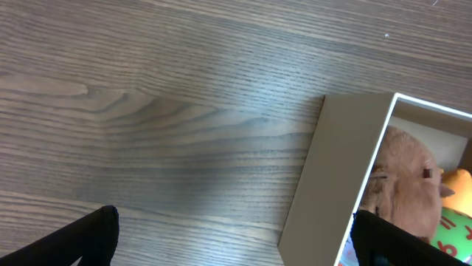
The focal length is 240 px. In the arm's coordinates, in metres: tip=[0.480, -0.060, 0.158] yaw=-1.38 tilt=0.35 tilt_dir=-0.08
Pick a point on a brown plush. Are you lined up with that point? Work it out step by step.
Brown plush: pixel (402, 181)
Spot straight below the gripper: (221, 146)
Offset right in the picture: about 0.127 m
Offset up in the picture: about -0.008 m
Picture right, in the arm's axes = (cos(yaw), sin(yaw)) = (cos(-1.38), sin(-1.38)) = (0.190, -0.982)
Picture up, in the arm's axes = (-sin(yaw), cos(yaw)) = (0.982, 0.190)
Move = offset right * picture right + offset up * picture up = 0.127 * (0.190, -0.982) + (-0.008) * (0.982, 0.190) = (0.016, -0.126) m
Target = tip + move = (0.480, -0.060) + (0.016, -0.126) = (0.496, -0.186) m
Length of the move = sqrt(0.016^2 + (-0.126)^2) = 0.127 m
Lined up (within 0.02 m)? 0.127 >= 0.02, so no
